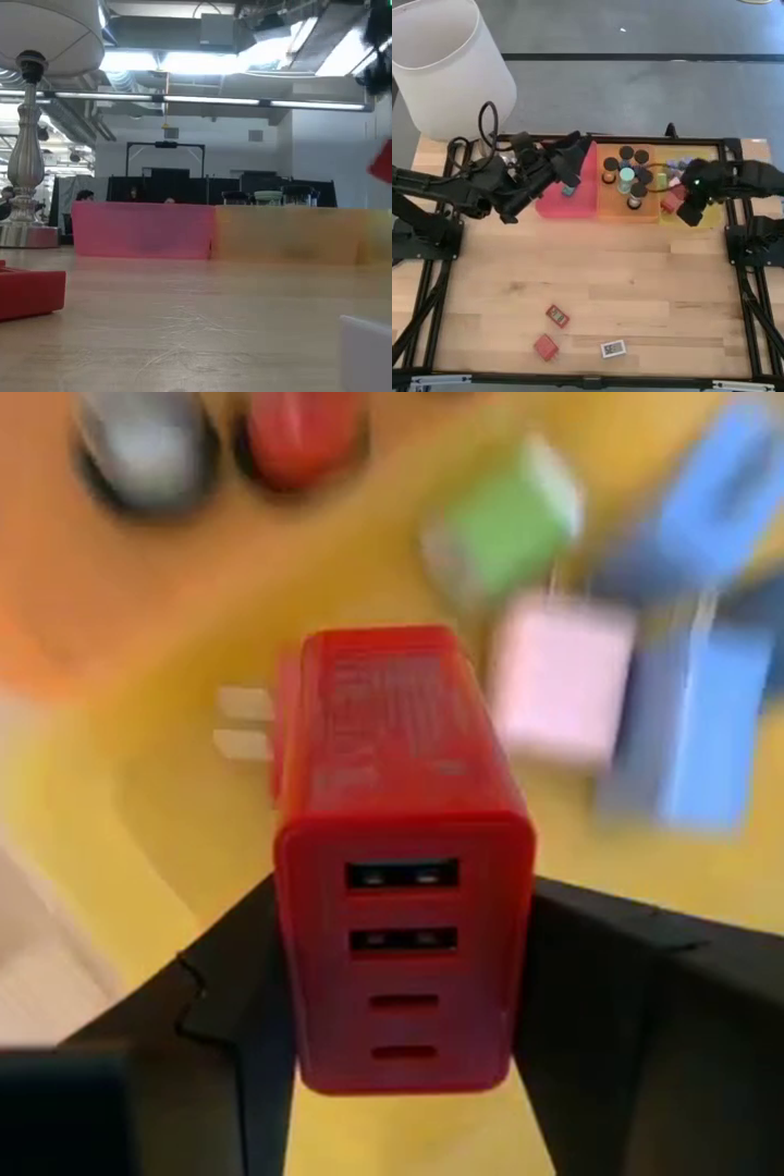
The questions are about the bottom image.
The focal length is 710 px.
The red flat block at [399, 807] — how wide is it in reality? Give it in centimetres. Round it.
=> About 3 cm
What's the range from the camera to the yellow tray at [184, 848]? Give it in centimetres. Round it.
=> About 23 cm
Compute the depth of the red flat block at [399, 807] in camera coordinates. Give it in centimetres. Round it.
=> About 7 cm
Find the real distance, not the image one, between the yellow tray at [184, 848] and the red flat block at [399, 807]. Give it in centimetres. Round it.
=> About 17 cm
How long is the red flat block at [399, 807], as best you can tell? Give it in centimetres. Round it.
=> About 7 cm
